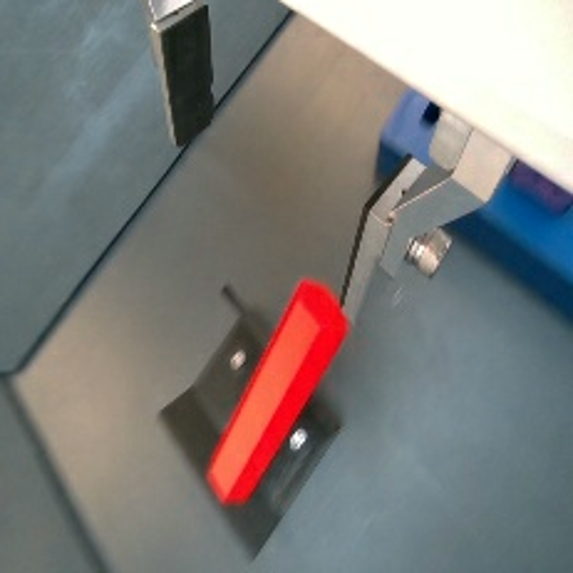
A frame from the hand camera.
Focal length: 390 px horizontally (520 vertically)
the red bar width across ... 3.8 centimetres
